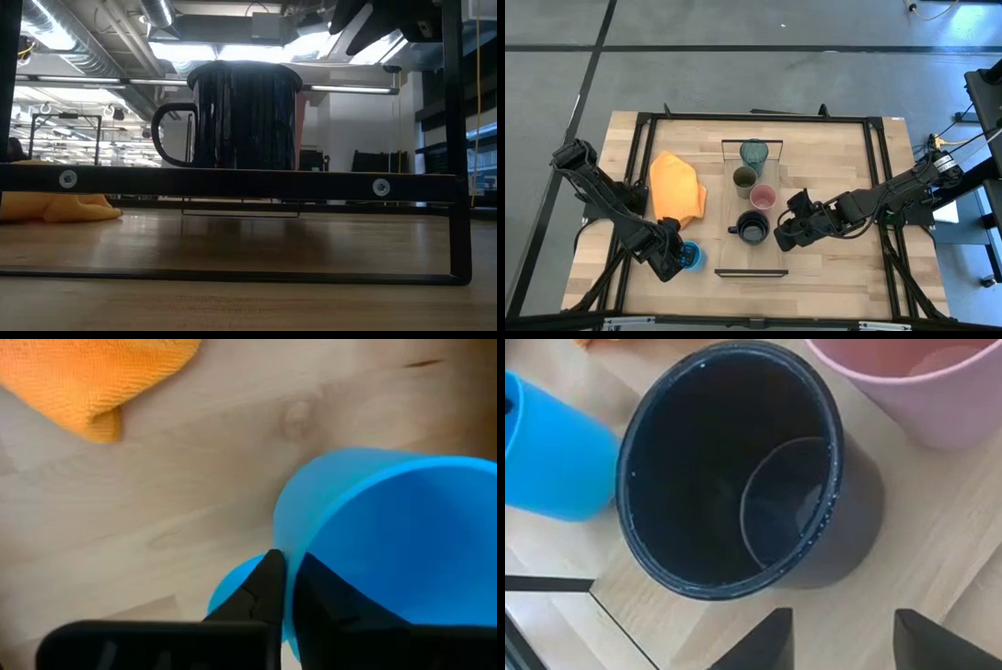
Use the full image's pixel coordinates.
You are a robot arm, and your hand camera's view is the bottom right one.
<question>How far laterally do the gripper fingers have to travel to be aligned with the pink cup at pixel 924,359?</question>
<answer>Right: 0.051 m.</answer>
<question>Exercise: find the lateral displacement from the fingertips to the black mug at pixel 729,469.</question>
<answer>Left: 0.056 m.</answer>
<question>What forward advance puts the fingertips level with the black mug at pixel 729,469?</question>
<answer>Approximately 0.162 m.</answer>
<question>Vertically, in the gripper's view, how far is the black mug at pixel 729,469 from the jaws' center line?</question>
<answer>Up: 0.010 m.</answer>
